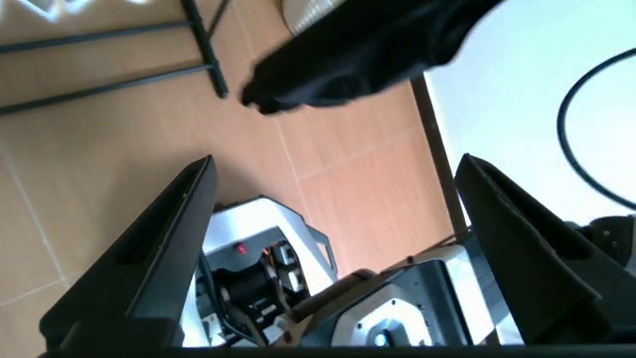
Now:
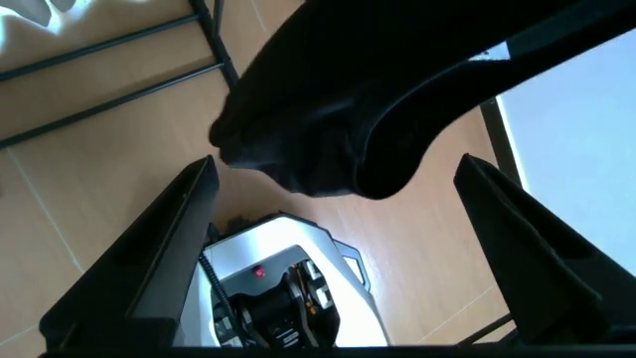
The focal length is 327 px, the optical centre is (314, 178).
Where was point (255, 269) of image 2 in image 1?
[237, 246]
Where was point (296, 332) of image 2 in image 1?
[273, 305]
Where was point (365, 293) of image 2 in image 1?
[333, 276]
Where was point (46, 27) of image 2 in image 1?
[45, 12]
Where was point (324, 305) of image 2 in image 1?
[295, 289]
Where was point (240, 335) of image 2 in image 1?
[218, 312]
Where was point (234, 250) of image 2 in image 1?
[218, 226]
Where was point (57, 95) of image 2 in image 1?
[46, 76]
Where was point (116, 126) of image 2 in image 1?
[104, 111]
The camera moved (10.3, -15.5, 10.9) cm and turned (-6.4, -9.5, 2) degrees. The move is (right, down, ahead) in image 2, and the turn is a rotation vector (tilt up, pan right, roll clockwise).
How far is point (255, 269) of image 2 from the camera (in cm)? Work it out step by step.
Same point in image 1: (237, 246)
Lens distortion: small
Without the rotation = (237, 246) rotated by (6.4, 9.5, -2) degrees = (295, 209)
Parallax in y = 209 - 269 = -60 px
Pixels from centre = 209 - 178 = 31 px
Depth = (focal length * move down - pixels from centre * move ahead) / parallax = (327 * (-15.5) - 31 * 10.9) / (-60) = (-5068.5 - 337.9) / (-60) = -5406.4 / (-60) = 90.1 cm
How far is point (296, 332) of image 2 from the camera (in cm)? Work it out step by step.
Same point in image 1: (273, 305)
Lens distortion: small
Without the rotation = (273, 305) rotated by (6.4, 9.5, -2) degrees = (332, 264)
Parallax in y = 264 - 332 = -68 px
Pixels from centre = 264 - 178 = 86 px
Depth = (focal length * move down - pixels from centre * move ahead) / parallax = (327 * (-15.5) - 86 * 10.9) / (-68) = (-5068.5 - 937.4) / (-68) = -6005.9 / (-68) = 88.3 cm
